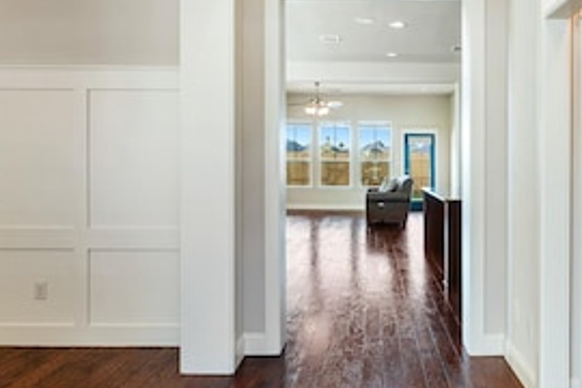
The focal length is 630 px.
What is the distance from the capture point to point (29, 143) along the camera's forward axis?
14.0 ft

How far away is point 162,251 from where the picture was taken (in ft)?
13.8

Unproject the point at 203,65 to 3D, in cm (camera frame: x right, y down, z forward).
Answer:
(-48, -73, 359)

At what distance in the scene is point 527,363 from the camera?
10.7ft

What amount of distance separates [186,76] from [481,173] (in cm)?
185

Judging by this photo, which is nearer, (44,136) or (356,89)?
(44,136)

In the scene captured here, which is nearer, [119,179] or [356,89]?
[119,179]

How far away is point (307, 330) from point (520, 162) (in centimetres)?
199

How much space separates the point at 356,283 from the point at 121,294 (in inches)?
105

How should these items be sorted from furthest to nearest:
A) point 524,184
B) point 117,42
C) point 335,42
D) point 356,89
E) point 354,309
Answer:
1. point 356,89
2. point 335,42
3. point 354,309
4. point 117,42
5. point 524,184

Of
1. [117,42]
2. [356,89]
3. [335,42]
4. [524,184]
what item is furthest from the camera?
[356,89]

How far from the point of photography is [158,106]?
13.8 ft

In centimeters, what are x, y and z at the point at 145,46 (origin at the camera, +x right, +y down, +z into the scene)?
(-94, -97, 417)

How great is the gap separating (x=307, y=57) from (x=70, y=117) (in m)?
6.26

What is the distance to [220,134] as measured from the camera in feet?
11.8

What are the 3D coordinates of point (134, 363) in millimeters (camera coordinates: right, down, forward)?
(-937, 1026, 3910)

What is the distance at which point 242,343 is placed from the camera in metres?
3.88

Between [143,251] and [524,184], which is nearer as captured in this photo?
[524,184]

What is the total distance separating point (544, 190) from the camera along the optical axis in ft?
9.81

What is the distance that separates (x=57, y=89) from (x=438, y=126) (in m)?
11.3

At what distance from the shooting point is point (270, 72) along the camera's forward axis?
3.86 metres

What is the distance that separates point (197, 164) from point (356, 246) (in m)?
5.40

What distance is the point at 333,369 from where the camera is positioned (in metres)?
3.67
